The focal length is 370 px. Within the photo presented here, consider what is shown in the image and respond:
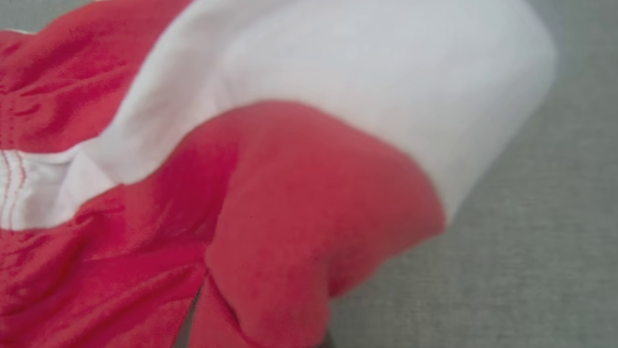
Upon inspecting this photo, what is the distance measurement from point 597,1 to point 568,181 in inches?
2.26

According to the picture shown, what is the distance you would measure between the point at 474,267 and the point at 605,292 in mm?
28

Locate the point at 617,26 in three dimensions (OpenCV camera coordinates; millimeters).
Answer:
(85, -40, 119)

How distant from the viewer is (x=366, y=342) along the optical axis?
3.90 inches

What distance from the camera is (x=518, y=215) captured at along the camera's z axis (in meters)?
0.104

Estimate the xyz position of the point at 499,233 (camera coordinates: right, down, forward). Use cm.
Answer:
(4.8, 1.6, 10.4)

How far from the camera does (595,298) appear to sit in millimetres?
94

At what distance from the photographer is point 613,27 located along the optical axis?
0.119m

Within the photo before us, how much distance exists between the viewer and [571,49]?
119 millimetres

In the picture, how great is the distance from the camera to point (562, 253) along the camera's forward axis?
0.099 metres

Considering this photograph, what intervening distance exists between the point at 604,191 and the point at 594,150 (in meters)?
0.011

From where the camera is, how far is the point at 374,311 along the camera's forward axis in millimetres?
102

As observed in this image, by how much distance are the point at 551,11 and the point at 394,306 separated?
9.9 centimetres

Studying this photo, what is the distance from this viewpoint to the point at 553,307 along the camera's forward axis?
9.5 cm

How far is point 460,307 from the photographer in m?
0.098

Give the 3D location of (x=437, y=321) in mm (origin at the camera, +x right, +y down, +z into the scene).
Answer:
(32, 37, 98)
